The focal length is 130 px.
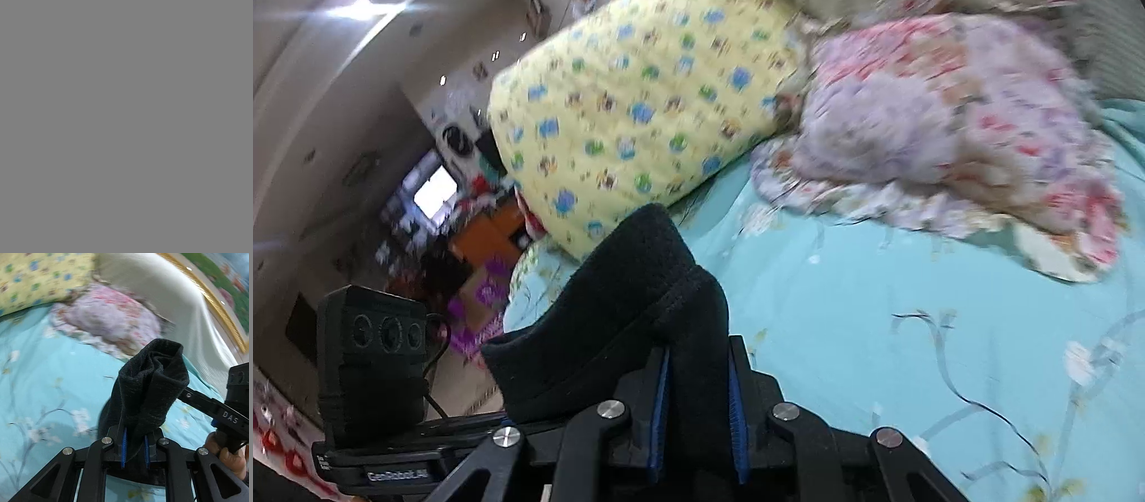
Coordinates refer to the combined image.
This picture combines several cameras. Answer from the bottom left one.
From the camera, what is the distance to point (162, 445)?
2.71 inches

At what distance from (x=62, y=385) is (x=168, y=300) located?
54.9 centimetres

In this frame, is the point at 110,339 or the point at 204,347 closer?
the point at 110,339

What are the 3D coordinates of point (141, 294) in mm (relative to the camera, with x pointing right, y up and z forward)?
(64, 367, 480)

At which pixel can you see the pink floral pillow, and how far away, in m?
(110, 313), 0.429 m

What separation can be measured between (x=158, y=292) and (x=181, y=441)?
2.050 ft

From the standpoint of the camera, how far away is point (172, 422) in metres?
0.427

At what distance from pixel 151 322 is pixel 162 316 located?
0.273 feet

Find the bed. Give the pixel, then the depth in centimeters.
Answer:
(33,372), 24.9 centimeters

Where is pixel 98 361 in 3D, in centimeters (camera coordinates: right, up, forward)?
(-8.1, 5.1, 40.0)

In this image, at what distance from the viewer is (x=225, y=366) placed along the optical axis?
70.9 cm

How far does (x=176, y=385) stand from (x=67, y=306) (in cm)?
48.8

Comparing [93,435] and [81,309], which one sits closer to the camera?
[93,435]

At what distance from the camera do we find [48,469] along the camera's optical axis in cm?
4.6

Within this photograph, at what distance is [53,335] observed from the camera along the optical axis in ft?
1.112

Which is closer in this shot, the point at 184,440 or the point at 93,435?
the point at 93,435

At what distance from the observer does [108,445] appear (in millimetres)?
71

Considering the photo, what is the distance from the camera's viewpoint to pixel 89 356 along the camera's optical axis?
38.9cm

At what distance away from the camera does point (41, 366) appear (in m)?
0.270
